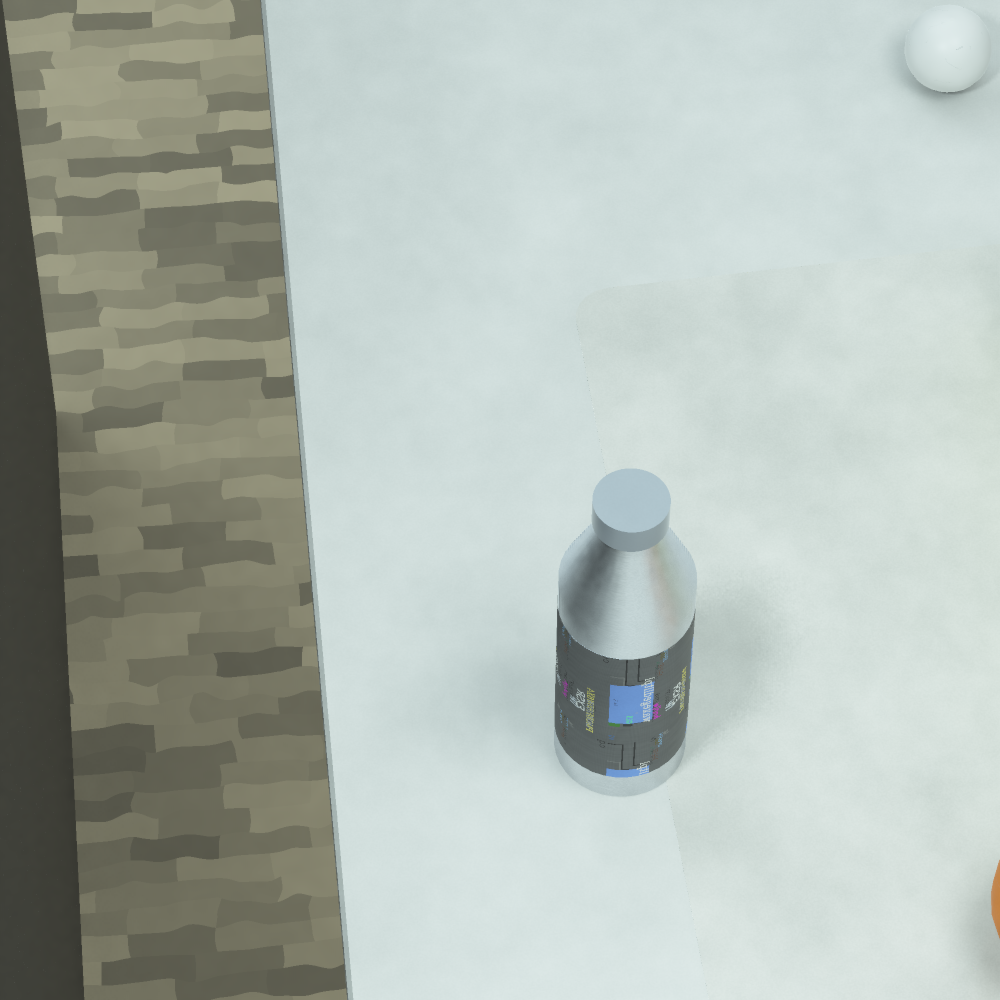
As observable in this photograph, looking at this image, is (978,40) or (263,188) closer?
(978,40)

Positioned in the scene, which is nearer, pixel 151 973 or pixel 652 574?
pixel 652 574

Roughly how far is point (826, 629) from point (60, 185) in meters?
1.12

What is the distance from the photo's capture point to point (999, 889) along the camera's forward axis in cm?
173.0

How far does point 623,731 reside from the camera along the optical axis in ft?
5.80

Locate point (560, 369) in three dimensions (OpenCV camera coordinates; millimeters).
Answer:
(26, -57, 1934)

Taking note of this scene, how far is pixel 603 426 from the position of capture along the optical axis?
6.287 ft

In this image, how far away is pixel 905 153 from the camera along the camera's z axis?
2.01 metres

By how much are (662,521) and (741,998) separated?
0.21 m

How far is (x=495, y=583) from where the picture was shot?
1.87 m

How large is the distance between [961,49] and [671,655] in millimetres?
399

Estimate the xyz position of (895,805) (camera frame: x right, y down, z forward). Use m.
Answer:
(0.162, 0.125, 1.806)

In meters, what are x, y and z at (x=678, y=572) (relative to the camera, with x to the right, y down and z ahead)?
(0.069, 0.028, 1.709)

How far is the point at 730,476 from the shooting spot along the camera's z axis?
1.90 meters

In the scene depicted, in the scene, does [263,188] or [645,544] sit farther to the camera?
[263,188]

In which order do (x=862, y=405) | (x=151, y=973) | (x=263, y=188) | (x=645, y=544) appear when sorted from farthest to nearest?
(x=263, y=188) → (x=151, y=973) → (x=862, y=405) → (x=645, y=544)

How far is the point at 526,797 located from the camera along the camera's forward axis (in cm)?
180.8

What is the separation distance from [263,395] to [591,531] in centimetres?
107.9

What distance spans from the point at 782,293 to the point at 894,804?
0.27 meters

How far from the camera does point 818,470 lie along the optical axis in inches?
74.92

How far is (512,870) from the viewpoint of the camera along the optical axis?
5.865ft

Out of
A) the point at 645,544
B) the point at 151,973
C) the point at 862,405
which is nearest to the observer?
the point at 645,544

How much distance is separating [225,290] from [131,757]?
352mm
